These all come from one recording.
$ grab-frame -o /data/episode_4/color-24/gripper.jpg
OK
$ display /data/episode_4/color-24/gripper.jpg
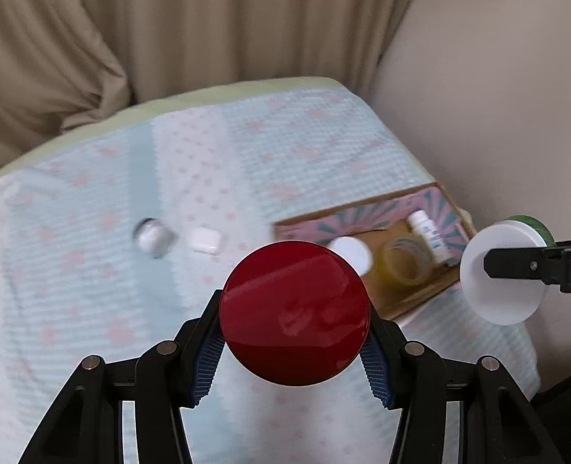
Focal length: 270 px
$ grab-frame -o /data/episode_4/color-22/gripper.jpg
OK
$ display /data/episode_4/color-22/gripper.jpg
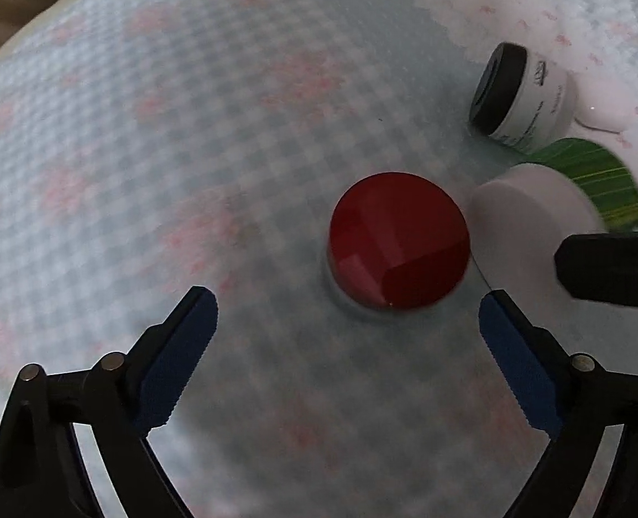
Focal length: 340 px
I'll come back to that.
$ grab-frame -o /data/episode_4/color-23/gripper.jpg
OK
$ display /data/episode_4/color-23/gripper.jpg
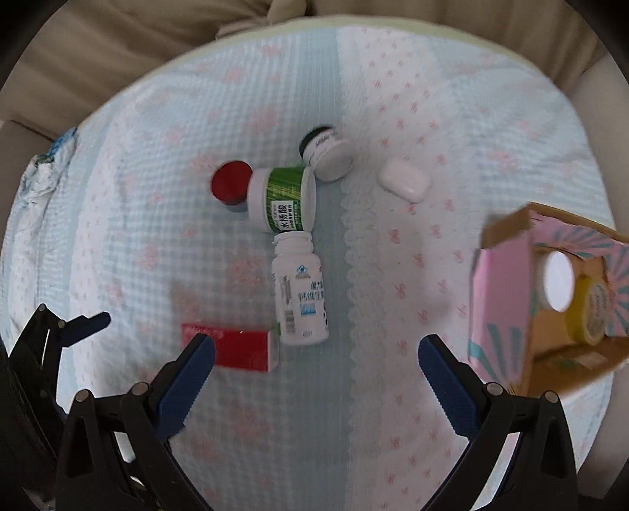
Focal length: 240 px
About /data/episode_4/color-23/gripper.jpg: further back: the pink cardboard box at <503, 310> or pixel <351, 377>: pixel <351, 377>
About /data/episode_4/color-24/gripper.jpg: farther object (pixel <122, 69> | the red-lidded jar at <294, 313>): pixel <122, 69>
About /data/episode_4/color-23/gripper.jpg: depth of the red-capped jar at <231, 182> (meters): 0.253
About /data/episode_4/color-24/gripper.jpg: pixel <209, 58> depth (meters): 0.664
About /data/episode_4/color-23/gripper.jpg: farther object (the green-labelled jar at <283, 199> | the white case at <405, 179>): white case
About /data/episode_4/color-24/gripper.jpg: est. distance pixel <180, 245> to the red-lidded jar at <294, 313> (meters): 0.398
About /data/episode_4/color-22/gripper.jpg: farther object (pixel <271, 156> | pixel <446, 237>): pixel <271, 156>
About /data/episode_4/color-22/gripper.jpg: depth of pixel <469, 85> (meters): 0.167
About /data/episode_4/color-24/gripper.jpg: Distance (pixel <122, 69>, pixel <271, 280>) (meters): 0.773
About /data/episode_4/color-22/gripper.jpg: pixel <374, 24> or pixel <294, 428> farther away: pixel <374, 24>
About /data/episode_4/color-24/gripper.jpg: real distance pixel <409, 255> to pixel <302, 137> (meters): 0.352
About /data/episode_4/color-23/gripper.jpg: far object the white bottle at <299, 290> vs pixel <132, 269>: pixel <132, 269>
